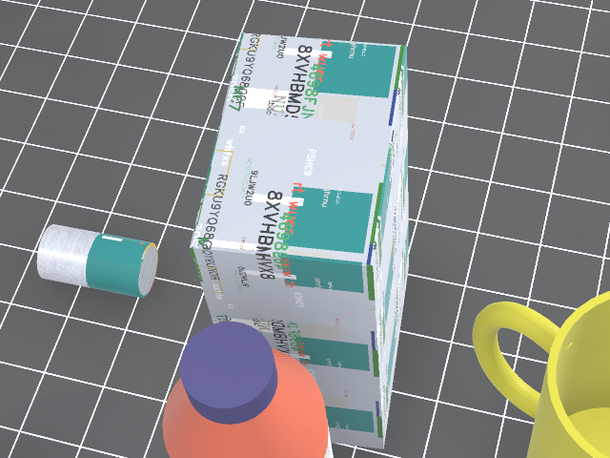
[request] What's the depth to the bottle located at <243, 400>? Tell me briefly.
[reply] Seen from the camera, the bottle located at <243, 400> lies at a depth of 378 millimeters.
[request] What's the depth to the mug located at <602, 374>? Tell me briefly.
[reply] Seen from the camera, the mug located at <602, 374> lies at a depth of 492 millimeters.
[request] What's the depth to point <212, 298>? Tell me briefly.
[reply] Seen from the camera, point <212, 298> lies at a depth of 424 millimeters.
